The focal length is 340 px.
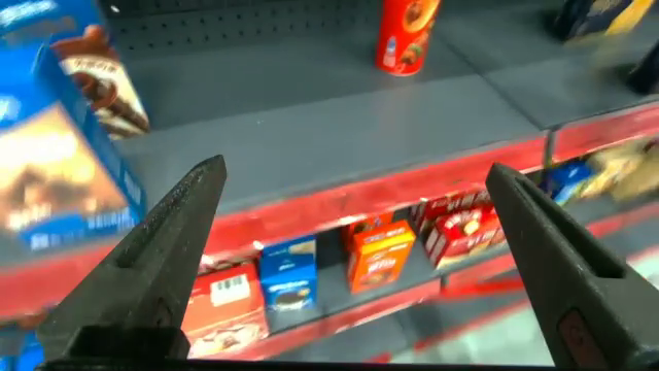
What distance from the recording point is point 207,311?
51.4 cm

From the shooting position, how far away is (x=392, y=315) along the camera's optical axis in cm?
104.0

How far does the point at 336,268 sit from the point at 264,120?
42.2cm

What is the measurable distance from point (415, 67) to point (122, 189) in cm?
37.5

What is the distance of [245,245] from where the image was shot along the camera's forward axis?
316 mm

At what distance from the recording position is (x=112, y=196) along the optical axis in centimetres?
25.2

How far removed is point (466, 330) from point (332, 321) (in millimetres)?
632

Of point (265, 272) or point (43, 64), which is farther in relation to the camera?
point (265, 272)

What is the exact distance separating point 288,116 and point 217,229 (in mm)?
162

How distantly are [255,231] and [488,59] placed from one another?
41.9 centimetres

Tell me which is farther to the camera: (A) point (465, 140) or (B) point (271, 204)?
(A) point (465, 140)

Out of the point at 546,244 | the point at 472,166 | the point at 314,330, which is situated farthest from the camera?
the point at 314,330

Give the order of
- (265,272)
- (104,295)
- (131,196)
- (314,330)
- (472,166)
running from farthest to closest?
(314,330) → (265,272) → (472,166) → (131,196) → (104,295)

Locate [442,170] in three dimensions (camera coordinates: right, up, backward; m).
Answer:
(0.119, 0.023, -0.361)

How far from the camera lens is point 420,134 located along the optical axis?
0.38m

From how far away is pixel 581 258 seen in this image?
85 millimetres

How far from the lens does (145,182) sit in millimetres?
322

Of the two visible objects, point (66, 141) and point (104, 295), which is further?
point (66, 141)

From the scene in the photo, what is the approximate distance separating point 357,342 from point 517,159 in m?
0.77

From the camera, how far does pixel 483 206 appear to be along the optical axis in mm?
719

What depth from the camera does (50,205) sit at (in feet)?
0.79

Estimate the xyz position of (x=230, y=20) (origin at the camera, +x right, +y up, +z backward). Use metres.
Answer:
(-0.135, 0.236, -0.466)

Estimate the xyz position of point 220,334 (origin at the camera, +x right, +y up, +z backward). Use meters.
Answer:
(-0.169, -0.222, -0.537)
